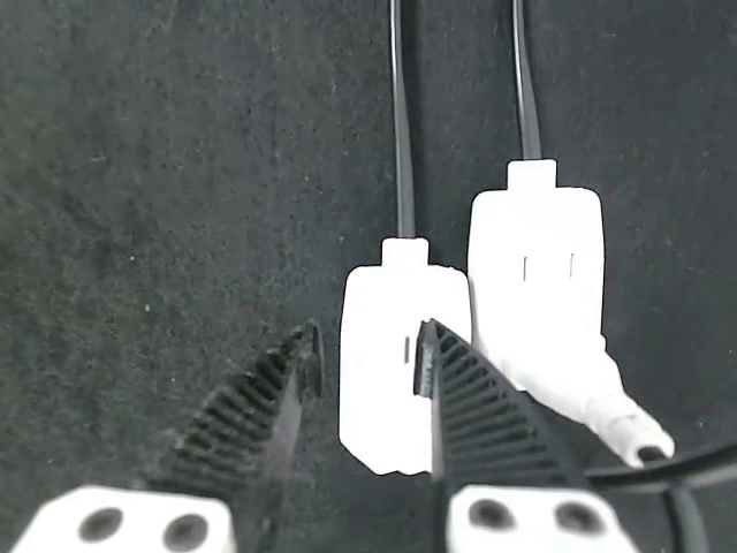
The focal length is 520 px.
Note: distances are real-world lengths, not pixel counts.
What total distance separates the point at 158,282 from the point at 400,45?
83 mm

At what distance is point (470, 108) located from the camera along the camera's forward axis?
0.130 metres

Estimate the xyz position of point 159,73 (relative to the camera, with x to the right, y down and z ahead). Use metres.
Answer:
(-0.047, -0.045, 0.122)

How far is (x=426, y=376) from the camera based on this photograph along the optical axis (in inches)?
4.64

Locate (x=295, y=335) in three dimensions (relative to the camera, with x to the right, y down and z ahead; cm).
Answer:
(-1.6, 1.6, 12.3)

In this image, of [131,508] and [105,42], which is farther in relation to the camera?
[105,42]

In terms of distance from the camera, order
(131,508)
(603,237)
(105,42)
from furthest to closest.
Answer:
(603,237), (105,42), (131,508)

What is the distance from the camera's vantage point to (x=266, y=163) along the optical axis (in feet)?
0.423

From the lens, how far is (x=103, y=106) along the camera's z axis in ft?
0.402

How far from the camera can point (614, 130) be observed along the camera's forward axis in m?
0.134

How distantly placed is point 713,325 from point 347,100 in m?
0.120

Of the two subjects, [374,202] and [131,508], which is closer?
[131,508]

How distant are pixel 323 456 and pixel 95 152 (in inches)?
3.89

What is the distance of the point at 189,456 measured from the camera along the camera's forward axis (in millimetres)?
88

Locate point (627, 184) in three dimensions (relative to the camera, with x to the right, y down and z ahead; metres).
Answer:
(0.069, -0.022, 0.137)

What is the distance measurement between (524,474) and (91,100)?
120 mm

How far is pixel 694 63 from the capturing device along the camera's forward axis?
0.432ft

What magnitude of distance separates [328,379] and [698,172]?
0.369 ft

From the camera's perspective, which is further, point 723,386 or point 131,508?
point 723,386

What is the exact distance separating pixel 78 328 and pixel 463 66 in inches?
4.58

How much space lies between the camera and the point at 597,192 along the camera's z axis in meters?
0.137

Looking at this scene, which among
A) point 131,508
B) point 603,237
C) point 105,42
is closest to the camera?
point 131,508

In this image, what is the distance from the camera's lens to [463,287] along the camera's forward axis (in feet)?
0.437
